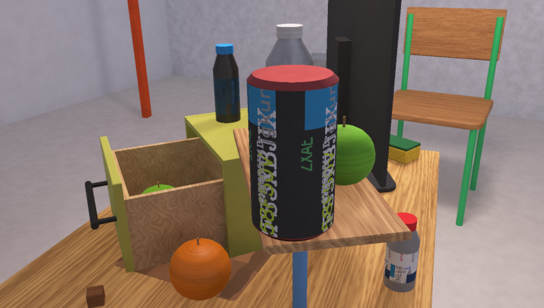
(1) Distance from camera: which is greater, the cube seen at (95,296) or the sponge seen at (403,149)?
Solution: the sponge
(2) Distance from the can seen at (292,149) to the cube seen at (95,296)?
Solution: about 425 millimeters
(3) Which one is closer to the lens, the can seen at (292,149) or the monitor seen at (365,72), in this image?
Solution: the can
(4) How far is the surface at (408,294) from where the picture was taken?
Solution: about 628 millimeters
(5) closest to cam between the surface at (385,270) and the surface at (495,234)?
Solution: the surface at (385,270)
(6) Give me the range from the camera to the surface at (401,158).
Solution: about 1037 millimeters
